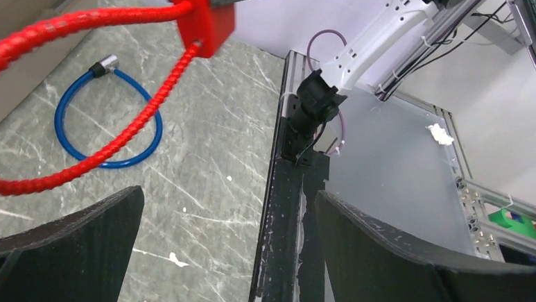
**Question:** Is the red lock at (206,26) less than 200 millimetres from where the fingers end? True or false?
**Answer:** True

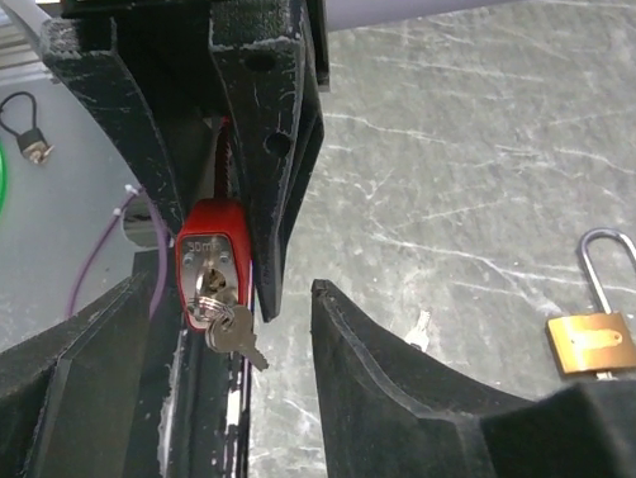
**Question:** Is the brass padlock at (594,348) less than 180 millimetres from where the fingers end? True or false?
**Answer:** False

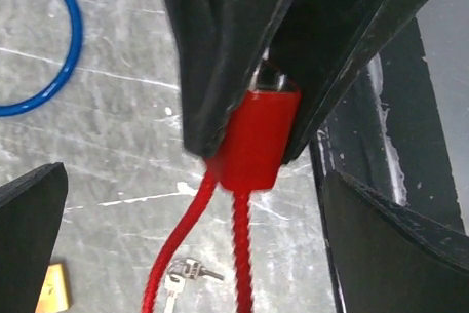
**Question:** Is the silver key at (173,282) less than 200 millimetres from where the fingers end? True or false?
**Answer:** False

